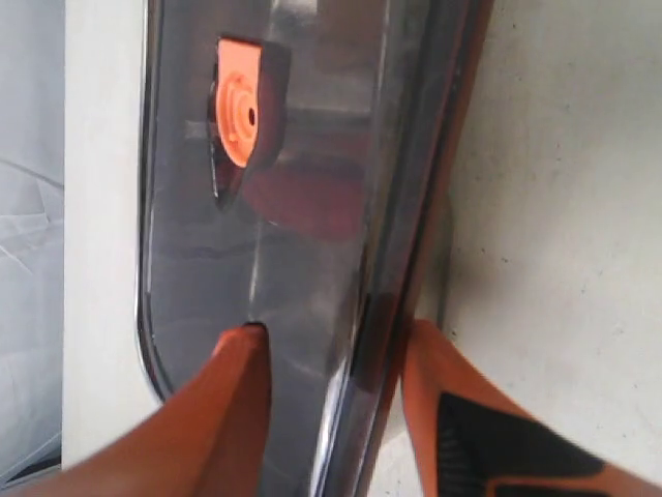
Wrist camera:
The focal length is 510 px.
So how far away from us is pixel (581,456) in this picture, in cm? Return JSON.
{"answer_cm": 6.8}

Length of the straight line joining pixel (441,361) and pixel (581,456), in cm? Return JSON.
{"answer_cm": 3.1}

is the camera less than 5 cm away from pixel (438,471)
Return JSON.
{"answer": false}

